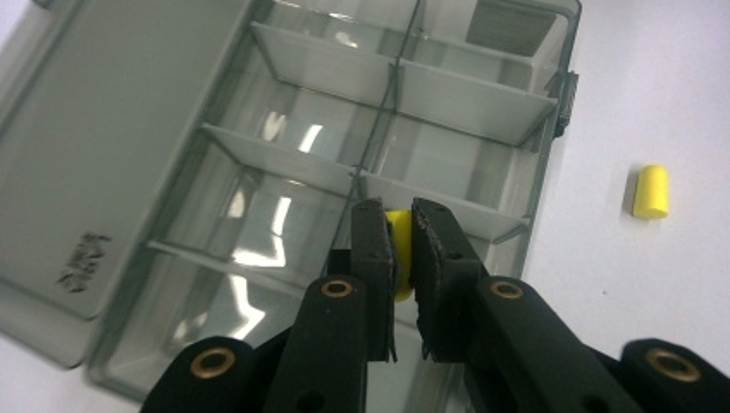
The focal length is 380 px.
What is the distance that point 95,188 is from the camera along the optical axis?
0.594ft

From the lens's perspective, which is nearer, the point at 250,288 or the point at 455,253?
the point at 455,253

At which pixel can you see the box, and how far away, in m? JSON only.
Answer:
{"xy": [457, 157], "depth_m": 0.180}

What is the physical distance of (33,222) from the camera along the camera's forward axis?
0.178m

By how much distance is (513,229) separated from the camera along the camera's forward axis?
0.456ft

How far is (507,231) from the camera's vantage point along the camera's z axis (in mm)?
144

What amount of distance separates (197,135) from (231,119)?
47 mm

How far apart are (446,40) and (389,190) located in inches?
4.01

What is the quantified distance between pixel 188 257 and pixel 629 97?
0.216 m

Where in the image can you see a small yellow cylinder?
[400,258]

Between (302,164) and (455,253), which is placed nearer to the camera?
(455,253)

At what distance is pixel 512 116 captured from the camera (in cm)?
15.6

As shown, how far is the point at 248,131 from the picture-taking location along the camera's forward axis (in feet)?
0.612

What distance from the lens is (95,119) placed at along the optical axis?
191 mm

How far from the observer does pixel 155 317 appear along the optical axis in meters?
0.161

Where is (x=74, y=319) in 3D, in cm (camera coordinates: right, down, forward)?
(-12.4, 4.8, 15.8)

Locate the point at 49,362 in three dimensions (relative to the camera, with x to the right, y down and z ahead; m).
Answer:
(-0.134, 0.066, 0.158)

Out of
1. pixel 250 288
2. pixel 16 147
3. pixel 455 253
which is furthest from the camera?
pixel 16 147
